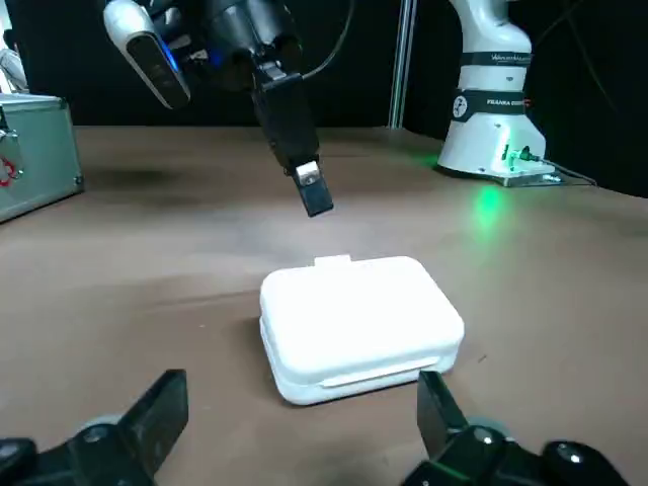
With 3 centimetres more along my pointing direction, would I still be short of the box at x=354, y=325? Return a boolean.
True
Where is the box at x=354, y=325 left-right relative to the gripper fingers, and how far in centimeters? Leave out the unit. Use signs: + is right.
2.3
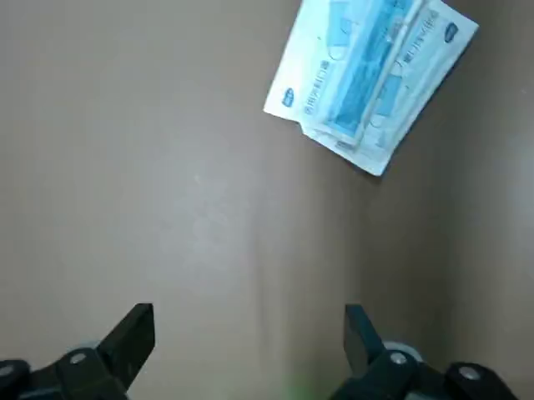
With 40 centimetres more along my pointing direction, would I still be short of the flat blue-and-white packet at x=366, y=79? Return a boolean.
False
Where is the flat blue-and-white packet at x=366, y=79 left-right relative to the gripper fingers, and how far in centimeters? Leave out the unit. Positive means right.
13.9
